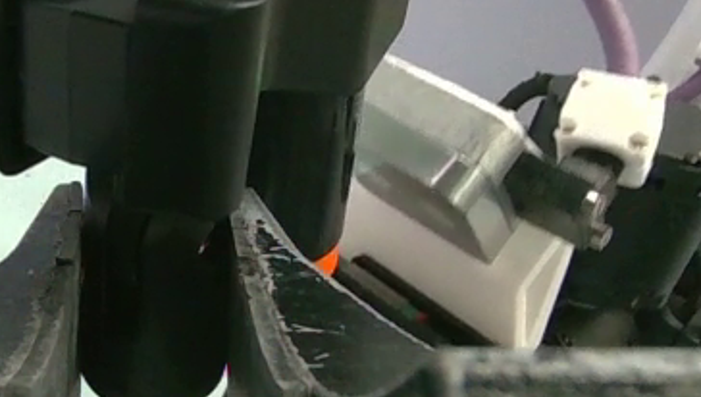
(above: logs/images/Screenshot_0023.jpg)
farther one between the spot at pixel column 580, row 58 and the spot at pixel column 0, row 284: the spot at pixel column 580, row 58
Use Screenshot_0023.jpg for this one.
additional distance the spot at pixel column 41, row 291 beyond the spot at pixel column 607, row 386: 2.1 inches
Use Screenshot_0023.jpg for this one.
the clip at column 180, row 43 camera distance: 3.4 inches
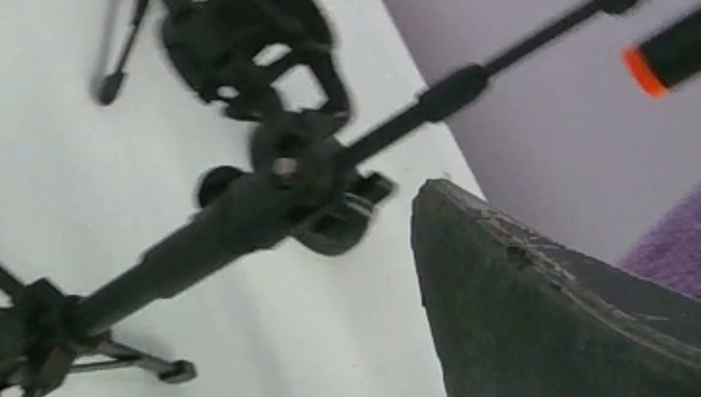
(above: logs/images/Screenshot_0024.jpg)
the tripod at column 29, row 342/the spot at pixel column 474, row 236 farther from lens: the tripod at column 29, row 342
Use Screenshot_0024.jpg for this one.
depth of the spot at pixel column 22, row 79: 17.0 inches
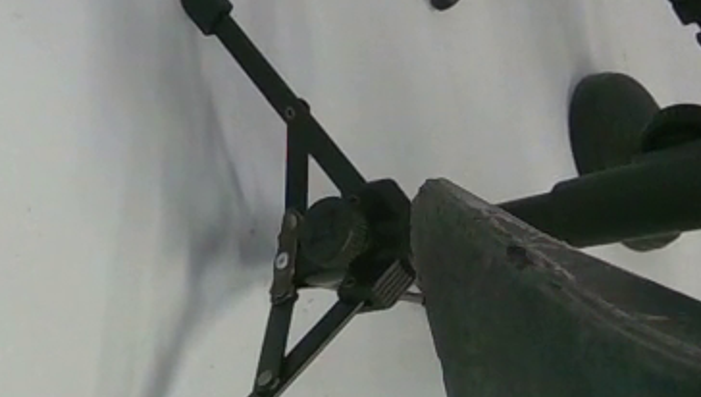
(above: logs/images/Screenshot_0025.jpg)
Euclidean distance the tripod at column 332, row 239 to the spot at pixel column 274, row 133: 3.3 inches
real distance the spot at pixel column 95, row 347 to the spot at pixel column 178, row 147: 3.1 inches
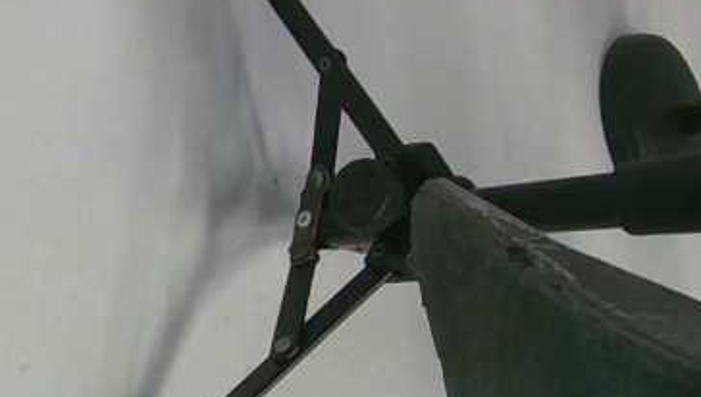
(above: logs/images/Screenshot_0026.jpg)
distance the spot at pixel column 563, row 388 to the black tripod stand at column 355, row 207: 5.9 inches
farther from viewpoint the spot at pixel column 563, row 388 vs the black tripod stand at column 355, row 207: the black tripod stand at column 355, row 207
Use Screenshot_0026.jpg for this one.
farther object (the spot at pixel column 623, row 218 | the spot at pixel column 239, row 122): the spot at pixel column 239, row 122
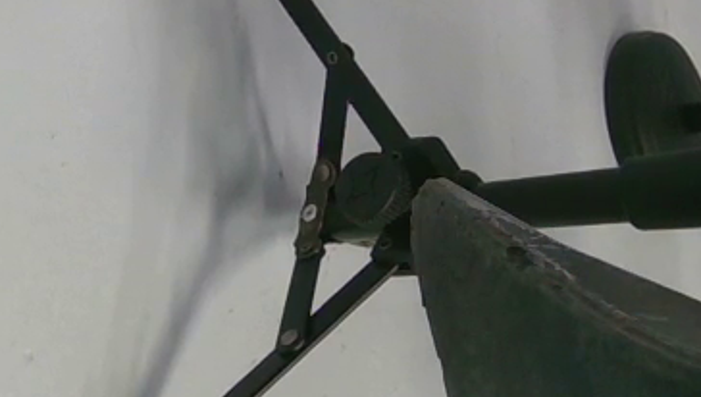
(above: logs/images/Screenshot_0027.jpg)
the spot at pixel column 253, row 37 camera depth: 11.6 inches
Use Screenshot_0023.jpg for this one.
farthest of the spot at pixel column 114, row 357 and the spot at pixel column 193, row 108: the spot at pixel column 114, row 357
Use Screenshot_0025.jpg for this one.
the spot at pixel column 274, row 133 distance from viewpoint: 13.1 inches
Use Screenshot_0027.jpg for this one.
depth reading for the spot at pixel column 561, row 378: 4.0 inches
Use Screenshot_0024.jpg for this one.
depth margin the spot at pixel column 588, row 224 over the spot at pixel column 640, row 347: 30.3 inches
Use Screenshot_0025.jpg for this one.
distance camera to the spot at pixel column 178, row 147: 11.6 inches
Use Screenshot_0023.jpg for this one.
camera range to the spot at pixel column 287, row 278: 4.0 inches
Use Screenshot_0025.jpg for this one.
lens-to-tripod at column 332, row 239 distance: 10.4 inches
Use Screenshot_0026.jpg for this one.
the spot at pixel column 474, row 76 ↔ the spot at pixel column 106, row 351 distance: 9.1 inches
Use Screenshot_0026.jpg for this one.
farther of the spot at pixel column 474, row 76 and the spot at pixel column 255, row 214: the spot at pixel column 474, row 76
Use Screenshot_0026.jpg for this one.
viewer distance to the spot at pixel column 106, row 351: 9.4 inches
